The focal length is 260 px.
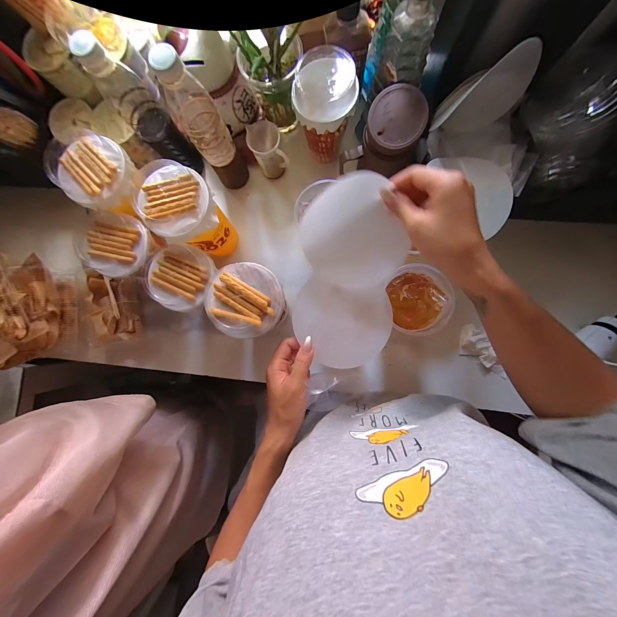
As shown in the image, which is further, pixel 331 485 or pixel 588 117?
pixel 588 117

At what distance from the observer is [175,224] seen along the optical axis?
1.088ft

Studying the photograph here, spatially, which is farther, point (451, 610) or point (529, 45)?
point (529, 45)

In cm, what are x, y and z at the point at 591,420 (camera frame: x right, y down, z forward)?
(25.5, 10.1, 23.4)

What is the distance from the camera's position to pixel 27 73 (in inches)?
14.85

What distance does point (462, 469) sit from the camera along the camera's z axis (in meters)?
0.185

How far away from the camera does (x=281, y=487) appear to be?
0.225m

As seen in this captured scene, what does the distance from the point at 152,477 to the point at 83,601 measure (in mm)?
177

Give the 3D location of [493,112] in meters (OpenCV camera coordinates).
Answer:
(0.252, -0.267, 0.355)

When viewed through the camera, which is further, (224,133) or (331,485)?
(224,133)

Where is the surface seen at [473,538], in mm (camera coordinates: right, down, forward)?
(96, 133, 150)

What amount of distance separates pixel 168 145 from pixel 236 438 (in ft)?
2.088

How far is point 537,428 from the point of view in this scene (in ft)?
0.854

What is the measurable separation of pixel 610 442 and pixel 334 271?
28.9 cm

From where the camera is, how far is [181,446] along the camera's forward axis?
0.477m

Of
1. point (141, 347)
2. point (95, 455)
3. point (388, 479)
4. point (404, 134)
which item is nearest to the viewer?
point (388, 479)

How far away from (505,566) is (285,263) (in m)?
0.433

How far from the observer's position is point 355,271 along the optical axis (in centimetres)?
32.4

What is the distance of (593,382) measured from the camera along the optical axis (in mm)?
241

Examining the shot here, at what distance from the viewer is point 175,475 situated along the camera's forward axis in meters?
0.443

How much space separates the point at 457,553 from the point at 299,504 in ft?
0.350

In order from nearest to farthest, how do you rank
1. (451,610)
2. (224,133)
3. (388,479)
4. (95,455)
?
(451,610), (388,479), (95,455), (224,133)

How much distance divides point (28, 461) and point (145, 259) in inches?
10.06
